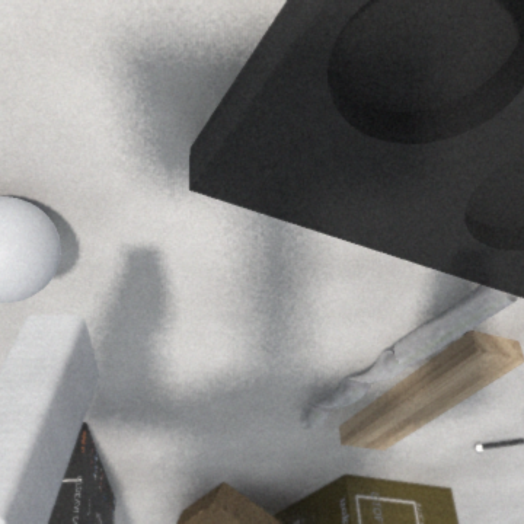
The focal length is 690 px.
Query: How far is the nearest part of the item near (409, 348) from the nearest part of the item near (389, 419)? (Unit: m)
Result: 0.011 m
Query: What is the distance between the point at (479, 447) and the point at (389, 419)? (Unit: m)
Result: 0.072 m
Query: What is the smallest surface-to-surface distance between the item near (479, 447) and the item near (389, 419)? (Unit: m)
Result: 0.050 m
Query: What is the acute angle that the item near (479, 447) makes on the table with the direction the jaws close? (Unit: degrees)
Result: 7°
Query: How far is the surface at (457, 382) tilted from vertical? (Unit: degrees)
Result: 90°
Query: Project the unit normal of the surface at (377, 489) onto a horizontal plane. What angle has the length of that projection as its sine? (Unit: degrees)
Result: 90°
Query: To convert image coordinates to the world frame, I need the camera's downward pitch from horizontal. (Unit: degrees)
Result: 36°
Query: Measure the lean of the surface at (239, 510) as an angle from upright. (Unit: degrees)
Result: 0°
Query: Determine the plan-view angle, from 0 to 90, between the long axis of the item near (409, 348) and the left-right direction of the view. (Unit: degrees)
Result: 58°
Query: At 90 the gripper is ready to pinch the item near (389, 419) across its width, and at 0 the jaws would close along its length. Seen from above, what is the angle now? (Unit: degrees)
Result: 60°
